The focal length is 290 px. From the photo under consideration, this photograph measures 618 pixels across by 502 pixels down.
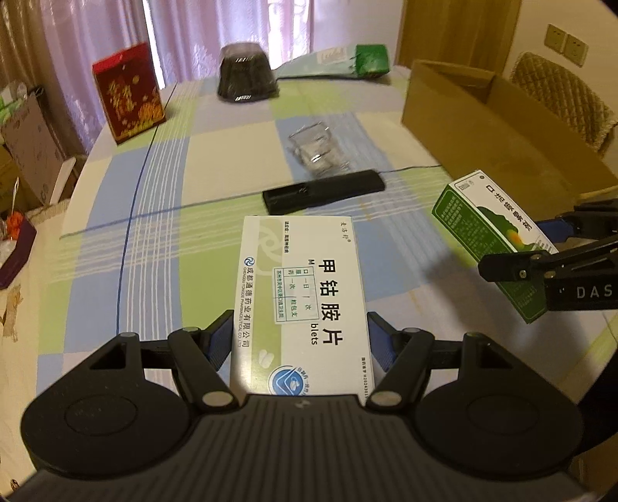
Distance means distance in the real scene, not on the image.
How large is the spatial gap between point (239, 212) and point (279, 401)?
28.5 cm

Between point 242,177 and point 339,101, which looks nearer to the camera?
point 242,177

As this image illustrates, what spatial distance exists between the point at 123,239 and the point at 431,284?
351 millimetres

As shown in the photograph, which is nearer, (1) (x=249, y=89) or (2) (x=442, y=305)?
(2) (x=442, y=305)

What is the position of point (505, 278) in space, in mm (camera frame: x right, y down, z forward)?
(128, 21, 148)

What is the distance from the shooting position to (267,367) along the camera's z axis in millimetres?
126

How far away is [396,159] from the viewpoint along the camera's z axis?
39.5 cm

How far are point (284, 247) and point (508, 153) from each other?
11.02 inches

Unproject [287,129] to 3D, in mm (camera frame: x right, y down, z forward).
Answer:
(-25, -187, 436)

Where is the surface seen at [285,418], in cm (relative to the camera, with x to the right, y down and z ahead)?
(-0.4, 3.8, 5.5)

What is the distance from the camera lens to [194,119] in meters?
0.463

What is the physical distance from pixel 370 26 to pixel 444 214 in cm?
122.9

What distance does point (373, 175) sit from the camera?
0.355m

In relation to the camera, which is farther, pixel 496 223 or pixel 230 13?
pixel 230 13

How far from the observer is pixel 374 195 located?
347 millimetres

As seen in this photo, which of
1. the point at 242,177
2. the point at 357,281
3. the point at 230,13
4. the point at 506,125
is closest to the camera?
the point at 357,281

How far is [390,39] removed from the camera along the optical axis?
0.948 meters

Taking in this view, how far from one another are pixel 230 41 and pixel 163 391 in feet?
5.183

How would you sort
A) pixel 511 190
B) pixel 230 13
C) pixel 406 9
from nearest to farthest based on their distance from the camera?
pixel 511 190 → pixel 406 9 → pixel 230 13

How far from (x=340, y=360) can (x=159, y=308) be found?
197 millimetres

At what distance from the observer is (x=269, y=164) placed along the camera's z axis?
382mm

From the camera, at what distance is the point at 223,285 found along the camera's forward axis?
267 mm

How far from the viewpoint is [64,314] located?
0.763ft
